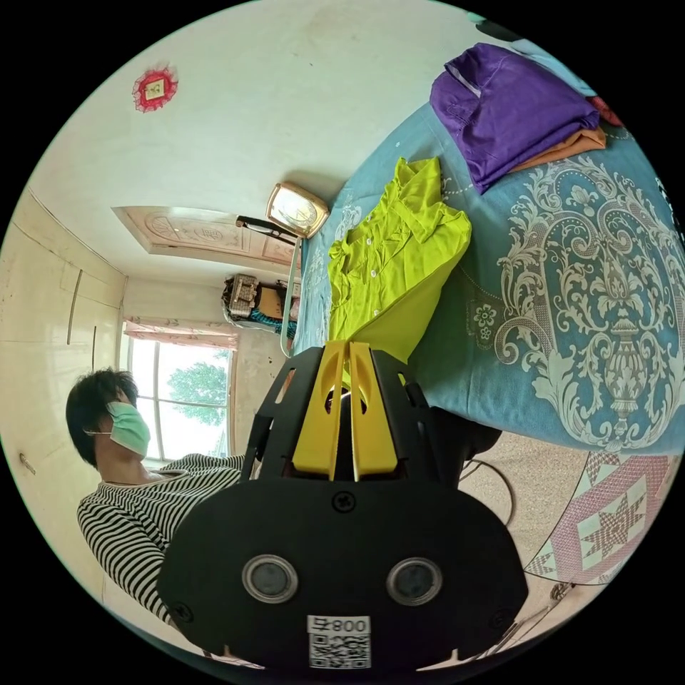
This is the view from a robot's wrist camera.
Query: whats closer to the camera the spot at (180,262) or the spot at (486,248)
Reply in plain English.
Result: Closer: the spot at (486,248)
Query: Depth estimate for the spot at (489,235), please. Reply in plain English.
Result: Approximately 0.311 m.
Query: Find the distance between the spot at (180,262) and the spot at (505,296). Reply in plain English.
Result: Roughly 3.538 m in a straight line.
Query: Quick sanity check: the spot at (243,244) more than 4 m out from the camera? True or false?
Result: False.
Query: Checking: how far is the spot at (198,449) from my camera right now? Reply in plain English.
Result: 3.261 m, roughly.
